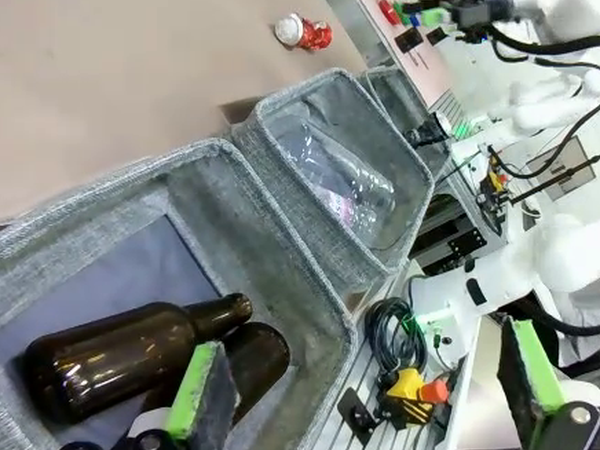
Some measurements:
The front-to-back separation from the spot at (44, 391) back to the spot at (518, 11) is 44.5 cm.
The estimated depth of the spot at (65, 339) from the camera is 26.8 cm.
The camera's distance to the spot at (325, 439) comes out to 67.1 cm.
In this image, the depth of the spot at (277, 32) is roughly 77.5 cm.
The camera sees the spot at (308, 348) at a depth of 45.7 cm.
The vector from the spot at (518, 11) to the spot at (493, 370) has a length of 80.9 cm.
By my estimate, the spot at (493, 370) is 109.5 cm from the camera.
